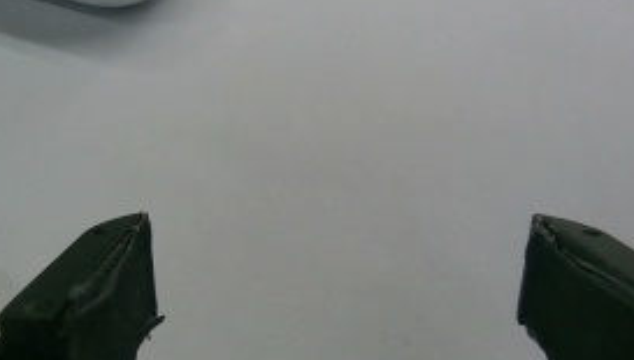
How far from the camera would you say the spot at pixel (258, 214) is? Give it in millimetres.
202 millimetres.

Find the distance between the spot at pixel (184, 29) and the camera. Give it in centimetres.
27.3 centimetres.

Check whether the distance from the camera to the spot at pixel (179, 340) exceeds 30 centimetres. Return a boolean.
False

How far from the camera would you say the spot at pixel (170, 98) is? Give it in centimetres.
24.1 centimetres.

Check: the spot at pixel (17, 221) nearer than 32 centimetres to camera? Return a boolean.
True

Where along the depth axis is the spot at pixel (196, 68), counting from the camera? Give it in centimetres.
25.5 centimetres.

